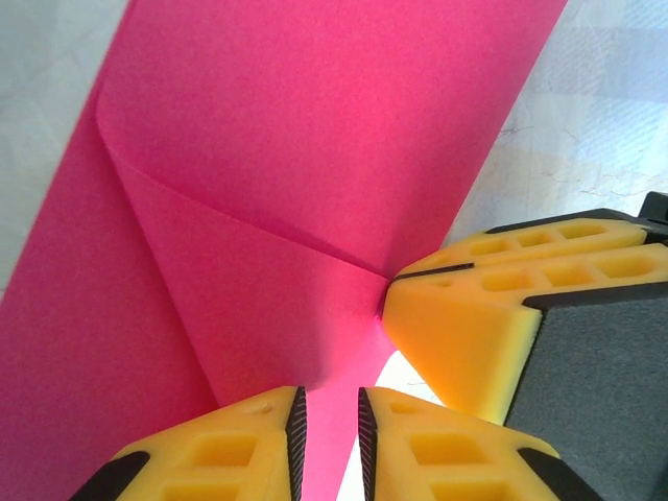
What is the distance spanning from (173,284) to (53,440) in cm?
3.1

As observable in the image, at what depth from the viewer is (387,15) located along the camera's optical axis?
0.078m

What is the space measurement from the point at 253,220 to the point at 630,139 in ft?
0.760

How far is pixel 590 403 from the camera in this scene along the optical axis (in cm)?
8.0

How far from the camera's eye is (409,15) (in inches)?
3.23

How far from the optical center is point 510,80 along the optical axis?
0.116m

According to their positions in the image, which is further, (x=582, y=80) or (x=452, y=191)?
(x=582, y=80)

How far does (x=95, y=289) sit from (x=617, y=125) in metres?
0.227

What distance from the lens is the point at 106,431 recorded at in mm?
70

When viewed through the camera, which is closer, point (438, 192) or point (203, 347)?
point (203, 347)

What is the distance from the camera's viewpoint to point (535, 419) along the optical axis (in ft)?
0.272

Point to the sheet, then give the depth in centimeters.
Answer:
[313, 136], 7.7 centimeters

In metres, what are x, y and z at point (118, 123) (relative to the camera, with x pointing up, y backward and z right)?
(0.017, -0.055, -0.028)

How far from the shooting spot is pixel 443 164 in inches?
4.25

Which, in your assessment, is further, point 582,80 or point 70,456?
point 582,80

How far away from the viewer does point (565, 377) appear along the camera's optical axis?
0.079 m

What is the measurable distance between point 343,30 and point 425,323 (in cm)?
6.5

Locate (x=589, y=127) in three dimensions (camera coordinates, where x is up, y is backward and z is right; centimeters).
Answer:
(5.2, -17.0, 11.0)
